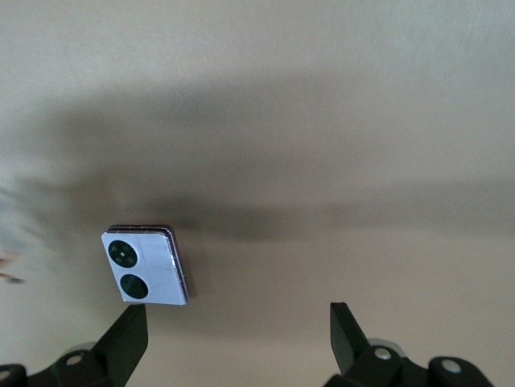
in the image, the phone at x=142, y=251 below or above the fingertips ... above
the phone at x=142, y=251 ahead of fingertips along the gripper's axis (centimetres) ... 13.4
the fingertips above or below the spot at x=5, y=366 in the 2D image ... above
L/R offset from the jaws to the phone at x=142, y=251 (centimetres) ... 10.0 left
